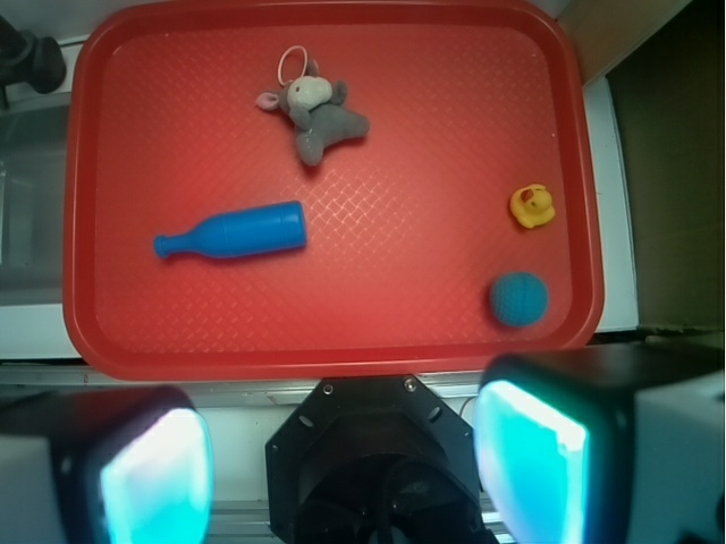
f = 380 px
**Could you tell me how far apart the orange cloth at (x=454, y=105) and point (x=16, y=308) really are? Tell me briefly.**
There isn't an orange cloth in this view.

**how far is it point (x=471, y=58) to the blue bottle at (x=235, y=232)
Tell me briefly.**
Estimated: 9.2in.

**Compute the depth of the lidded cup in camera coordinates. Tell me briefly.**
I don't see a lidded cup.

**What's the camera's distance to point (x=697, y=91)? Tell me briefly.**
It's 8.7in away.

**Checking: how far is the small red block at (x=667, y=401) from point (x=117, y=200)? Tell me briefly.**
I can't answer that: there isn't a small red block in the photo.

